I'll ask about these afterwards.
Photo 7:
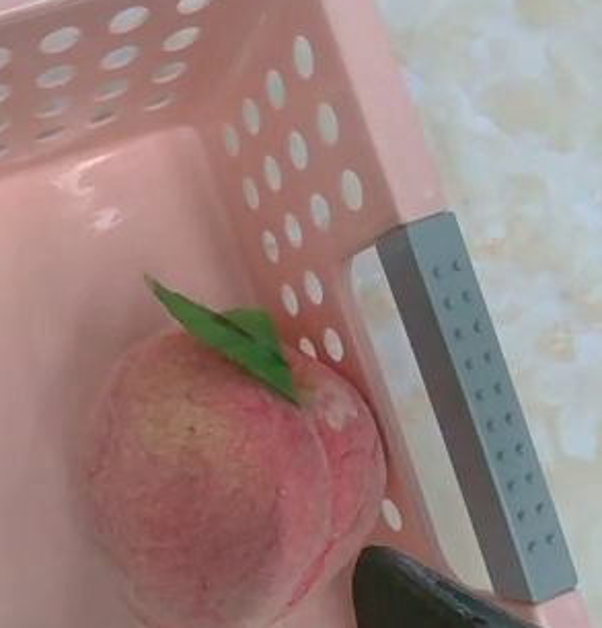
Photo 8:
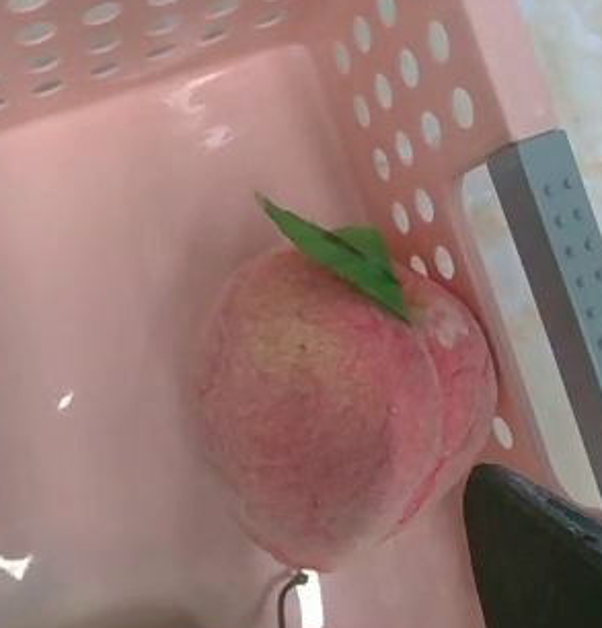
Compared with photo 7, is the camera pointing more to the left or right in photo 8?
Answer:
left
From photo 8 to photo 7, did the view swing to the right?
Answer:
yes
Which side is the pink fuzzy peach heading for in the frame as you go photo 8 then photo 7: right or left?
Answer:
left
